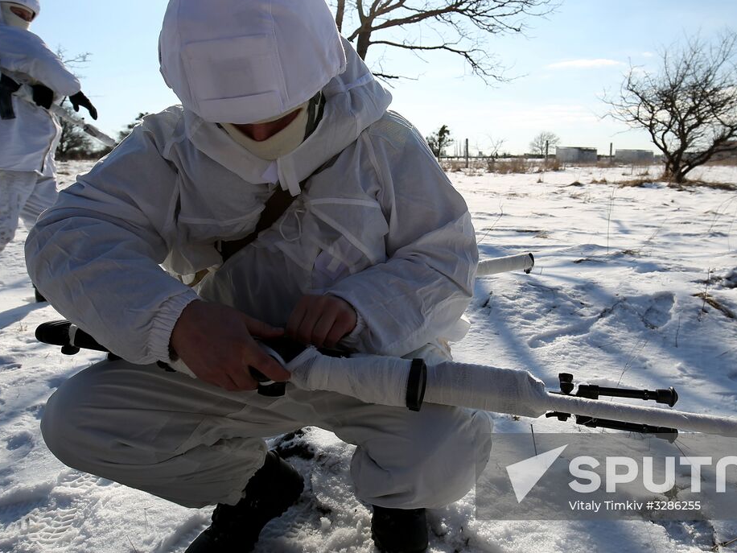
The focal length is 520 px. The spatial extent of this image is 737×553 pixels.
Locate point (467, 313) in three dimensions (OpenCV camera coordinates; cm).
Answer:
(55, 20, 283)

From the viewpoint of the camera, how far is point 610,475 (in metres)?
1.54

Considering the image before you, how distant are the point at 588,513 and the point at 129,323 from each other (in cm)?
127

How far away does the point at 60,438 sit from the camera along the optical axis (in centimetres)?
129

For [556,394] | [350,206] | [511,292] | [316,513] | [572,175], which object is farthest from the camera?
[572,175]

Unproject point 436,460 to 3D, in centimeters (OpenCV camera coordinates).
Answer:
(16, 41, 117)

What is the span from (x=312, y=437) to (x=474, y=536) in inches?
27.6

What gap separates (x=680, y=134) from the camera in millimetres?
10592

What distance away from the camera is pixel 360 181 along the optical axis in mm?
1308

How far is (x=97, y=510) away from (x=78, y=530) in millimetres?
73

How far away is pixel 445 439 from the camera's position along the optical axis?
118 centimetres

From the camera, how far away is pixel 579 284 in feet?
9.81

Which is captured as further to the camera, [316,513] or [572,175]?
[572,175]

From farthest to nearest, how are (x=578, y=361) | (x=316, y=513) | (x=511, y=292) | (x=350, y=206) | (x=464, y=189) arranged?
(x=464, y=189)
(x=511, y=292)
(x=578, y=361)
(x=316, y=513)
(x=350, y=206)

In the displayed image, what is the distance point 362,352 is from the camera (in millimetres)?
1231

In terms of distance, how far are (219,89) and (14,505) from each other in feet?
4.62

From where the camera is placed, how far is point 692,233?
4.37 m

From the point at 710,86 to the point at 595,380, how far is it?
1157 centimetres

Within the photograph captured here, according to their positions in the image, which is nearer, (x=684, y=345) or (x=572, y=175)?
(x=684, y=345)

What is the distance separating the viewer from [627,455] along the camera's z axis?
1620 millimetres

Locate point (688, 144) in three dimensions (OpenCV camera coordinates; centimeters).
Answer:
(706, -291, 1050)

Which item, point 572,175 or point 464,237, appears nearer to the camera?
point 464,237

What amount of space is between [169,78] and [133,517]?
120cm
